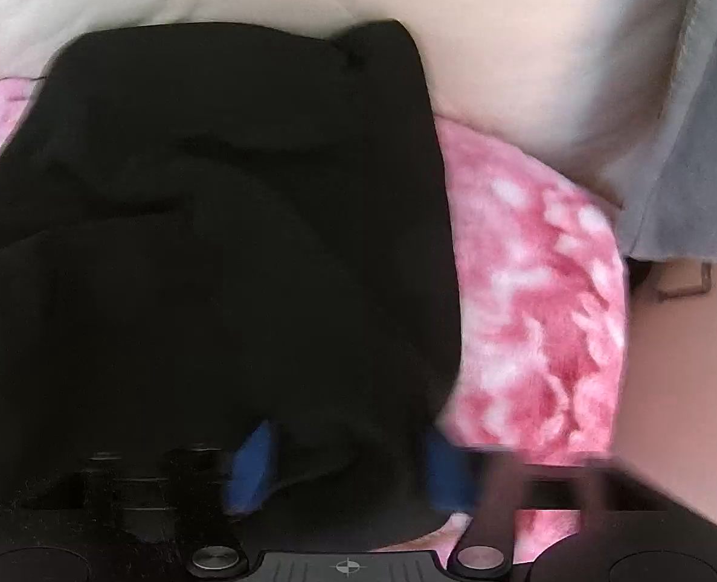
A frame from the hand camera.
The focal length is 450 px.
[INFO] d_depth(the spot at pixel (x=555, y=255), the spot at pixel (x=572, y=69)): 3.2 centimetres
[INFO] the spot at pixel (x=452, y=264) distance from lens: 20.5 centimetres
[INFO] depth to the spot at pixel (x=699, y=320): 19.3 centimetres
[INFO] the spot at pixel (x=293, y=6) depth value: 18.9 centimetres
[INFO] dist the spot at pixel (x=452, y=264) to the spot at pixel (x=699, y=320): 14.5 centimetres
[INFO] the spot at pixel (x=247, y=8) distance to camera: 19.5 centimetres
